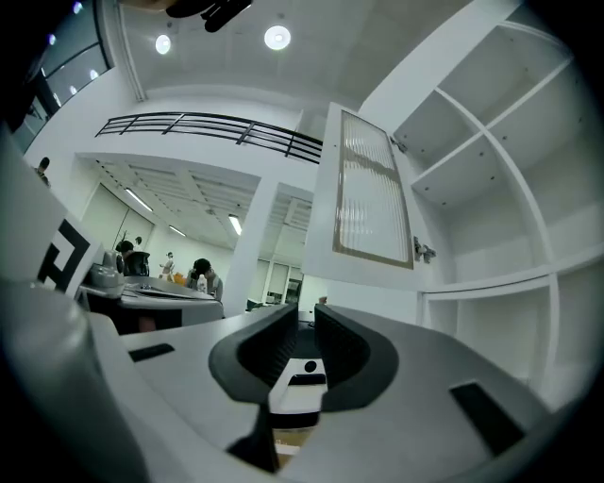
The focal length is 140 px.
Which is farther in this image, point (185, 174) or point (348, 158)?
point (185, 174)

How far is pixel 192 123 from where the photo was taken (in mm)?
1855

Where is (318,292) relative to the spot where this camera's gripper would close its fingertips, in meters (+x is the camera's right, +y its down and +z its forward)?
(0.750, 2.628, 6.527)

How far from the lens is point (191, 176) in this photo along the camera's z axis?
1995mm

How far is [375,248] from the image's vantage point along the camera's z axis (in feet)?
0.850

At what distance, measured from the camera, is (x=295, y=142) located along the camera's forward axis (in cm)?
221.3

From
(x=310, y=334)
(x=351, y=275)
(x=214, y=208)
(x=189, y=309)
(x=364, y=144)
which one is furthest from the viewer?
(x=214, y=208)

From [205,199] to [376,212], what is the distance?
3.482 meters

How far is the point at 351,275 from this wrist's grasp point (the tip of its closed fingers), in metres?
0.150

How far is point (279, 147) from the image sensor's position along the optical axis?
210.6 centimetres

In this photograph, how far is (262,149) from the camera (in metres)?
1.982

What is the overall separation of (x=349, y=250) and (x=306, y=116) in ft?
13.242

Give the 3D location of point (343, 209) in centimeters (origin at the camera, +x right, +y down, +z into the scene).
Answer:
(7.7, -5.4, 26.8)

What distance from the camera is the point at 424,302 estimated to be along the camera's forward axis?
0.257m

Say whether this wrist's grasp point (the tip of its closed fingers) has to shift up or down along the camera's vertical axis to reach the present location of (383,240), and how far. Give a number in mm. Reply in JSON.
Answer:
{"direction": "up", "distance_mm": 48}

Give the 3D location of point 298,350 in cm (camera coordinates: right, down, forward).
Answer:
(-1.8, 45.7, 49.0)

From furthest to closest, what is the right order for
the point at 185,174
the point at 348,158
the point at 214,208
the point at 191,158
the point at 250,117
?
the point at 214,208 > the point at 250,117 > the point at 185,174 > the point at 191,158 > the point at 348,158

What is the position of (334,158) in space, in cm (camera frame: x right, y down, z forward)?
(7.5, -19.1, 31.2)

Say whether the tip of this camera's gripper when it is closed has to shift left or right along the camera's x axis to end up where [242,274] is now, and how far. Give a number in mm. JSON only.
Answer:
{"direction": "left", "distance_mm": 564}

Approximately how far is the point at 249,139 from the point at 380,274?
8.691 ft

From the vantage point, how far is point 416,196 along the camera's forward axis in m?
0.366

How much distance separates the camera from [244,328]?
67mm

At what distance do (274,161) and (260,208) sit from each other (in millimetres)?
706

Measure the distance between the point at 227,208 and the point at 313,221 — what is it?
10.704 feet

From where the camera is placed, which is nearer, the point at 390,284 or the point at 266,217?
the point at 390,284

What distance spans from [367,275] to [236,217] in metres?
2.960
